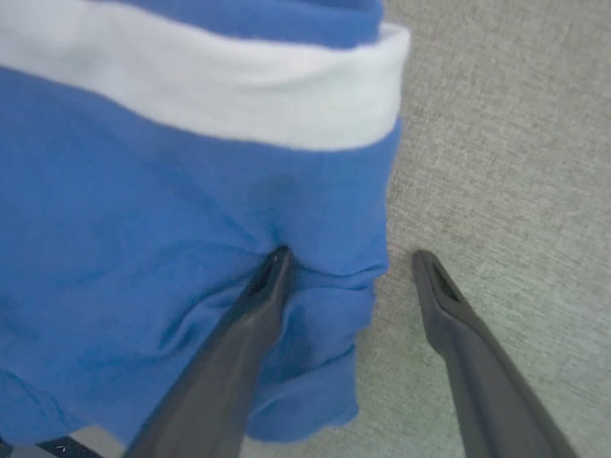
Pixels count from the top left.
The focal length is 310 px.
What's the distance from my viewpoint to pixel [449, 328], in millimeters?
The depth is 73 mm.
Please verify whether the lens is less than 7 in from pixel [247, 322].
yes
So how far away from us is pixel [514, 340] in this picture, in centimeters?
It's about 9.1 cm away.
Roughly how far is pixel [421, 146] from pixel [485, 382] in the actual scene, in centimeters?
Roughly 6.7 cm.
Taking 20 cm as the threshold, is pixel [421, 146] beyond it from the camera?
no
